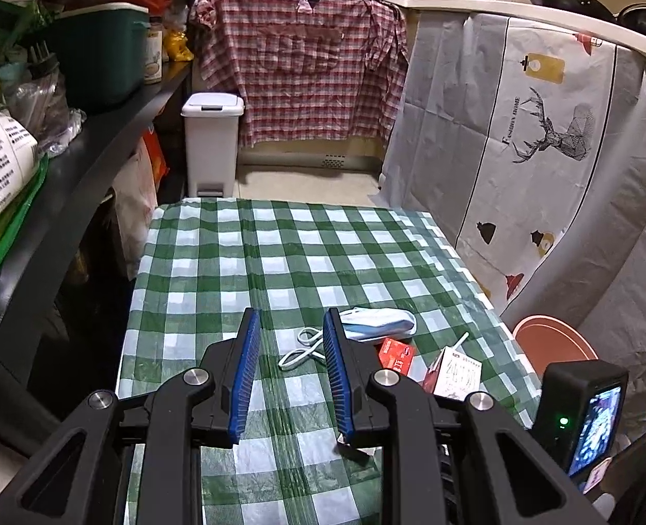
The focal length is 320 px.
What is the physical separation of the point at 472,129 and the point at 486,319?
0.61 m

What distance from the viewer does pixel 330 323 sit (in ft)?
0.37

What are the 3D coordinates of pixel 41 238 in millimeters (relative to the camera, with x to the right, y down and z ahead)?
(-176, -11, 141)

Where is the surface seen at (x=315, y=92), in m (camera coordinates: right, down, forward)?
(-0.019, -0.641, 1.082)

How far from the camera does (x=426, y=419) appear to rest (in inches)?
2.60

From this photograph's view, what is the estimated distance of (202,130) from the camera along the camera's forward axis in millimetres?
862

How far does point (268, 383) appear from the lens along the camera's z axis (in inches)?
10.86

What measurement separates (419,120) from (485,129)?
1.159 ft

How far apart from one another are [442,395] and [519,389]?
149mm

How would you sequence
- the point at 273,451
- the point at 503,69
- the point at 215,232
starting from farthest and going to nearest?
the point at 503,69
the point at 215,232
the point at 273,451

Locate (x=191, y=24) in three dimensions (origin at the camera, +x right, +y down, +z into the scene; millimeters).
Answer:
(-418, -785, 765)

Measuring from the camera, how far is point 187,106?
2.655 ft

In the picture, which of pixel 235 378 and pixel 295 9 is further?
pixel 295 9

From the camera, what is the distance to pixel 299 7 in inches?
33.41

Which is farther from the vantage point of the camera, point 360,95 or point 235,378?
point 360,95

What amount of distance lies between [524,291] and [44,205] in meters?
0.80

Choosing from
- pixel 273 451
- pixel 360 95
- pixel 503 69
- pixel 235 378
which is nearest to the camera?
pixel 235 378

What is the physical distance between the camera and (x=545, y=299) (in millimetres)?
542

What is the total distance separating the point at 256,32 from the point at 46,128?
0.94 m

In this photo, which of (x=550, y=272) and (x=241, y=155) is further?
(x=241, y=155)

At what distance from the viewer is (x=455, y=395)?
0.25 meters

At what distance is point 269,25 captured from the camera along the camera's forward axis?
2.846 feet

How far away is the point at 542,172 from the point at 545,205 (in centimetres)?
7.4
